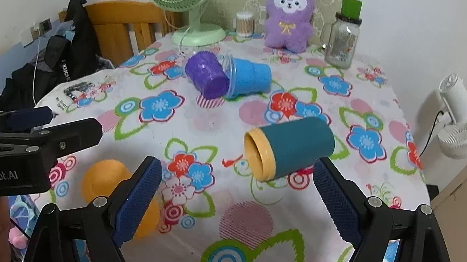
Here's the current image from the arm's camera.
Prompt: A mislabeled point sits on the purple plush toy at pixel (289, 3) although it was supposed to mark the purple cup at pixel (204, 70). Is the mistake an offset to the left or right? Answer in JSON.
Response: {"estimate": "right"}

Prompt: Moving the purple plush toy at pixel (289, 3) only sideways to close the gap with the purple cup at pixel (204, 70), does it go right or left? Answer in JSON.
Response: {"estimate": "left"}

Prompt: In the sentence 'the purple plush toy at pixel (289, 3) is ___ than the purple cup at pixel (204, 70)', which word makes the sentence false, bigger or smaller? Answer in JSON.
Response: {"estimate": "smaller"}

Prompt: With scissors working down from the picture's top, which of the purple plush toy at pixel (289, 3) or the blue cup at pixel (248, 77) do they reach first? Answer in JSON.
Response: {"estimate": "the purple plush toy"}

